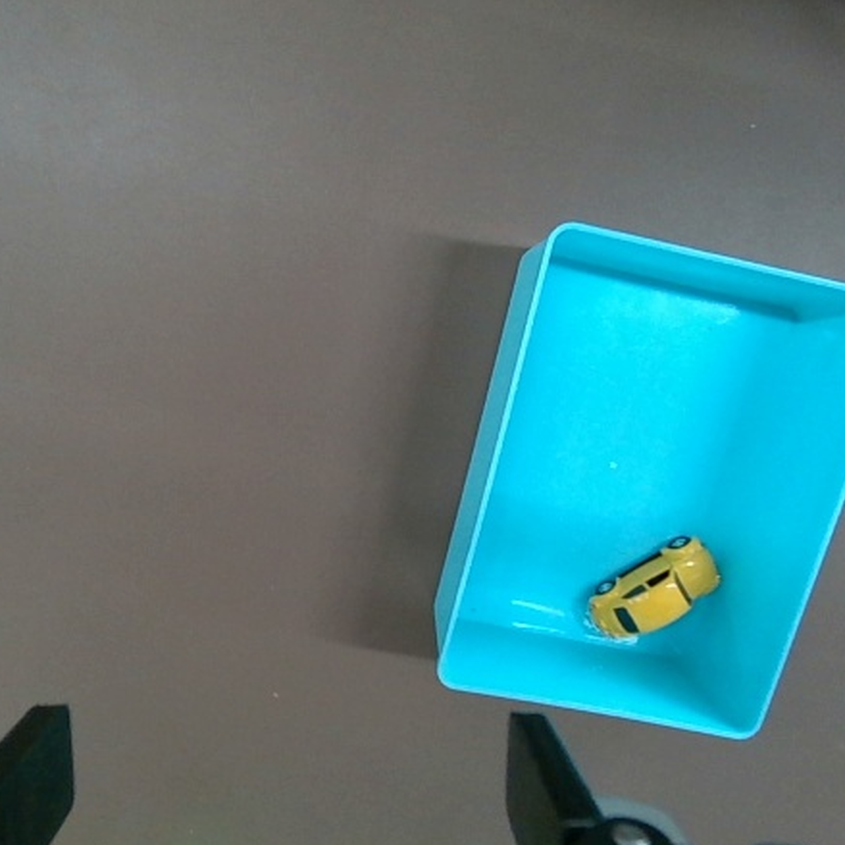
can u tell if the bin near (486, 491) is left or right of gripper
Right.
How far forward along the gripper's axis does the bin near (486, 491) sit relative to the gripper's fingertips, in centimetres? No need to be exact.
Roughly 31 centimetres.
